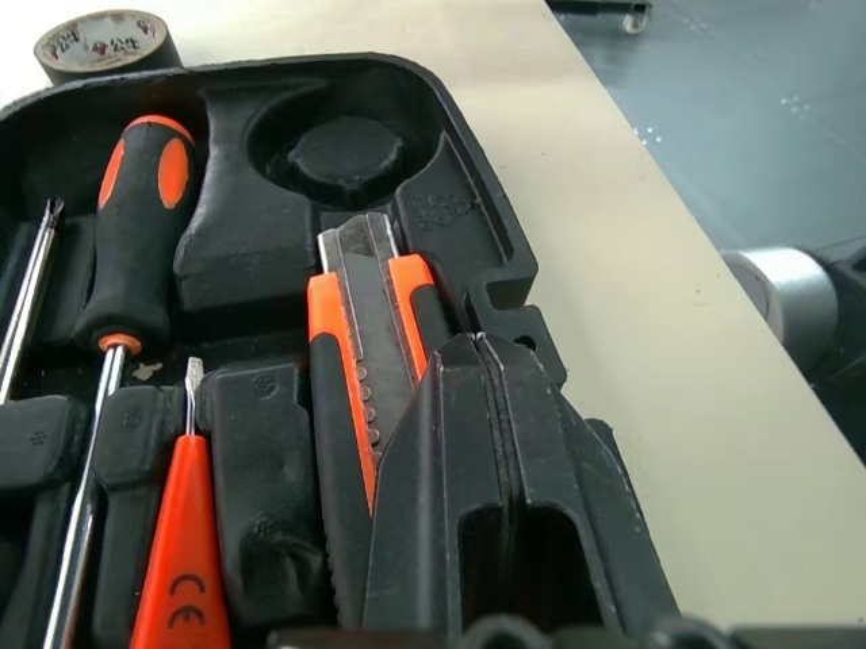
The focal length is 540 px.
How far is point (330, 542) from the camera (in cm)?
9.1
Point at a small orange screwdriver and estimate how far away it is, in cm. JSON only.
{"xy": [181, 611], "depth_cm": 8.6}
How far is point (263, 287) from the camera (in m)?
0.129
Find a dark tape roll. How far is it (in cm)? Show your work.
Position in the image: (100, 43)
Opposite edges: (35, 54), (169, 34)
Span in pixels = sqrt((169 - 35)**2 + (54 - 34)**2) = 135 px
True span ~ 5.1 cm
Depth = focal length * true span / span in pixels = 540 * 5.1 / 135 = 20.4 cm
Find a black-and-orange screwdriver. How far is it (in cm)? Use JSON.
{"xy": [149, 188], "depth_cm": 14.2}
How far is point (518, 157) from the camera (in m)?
0.193
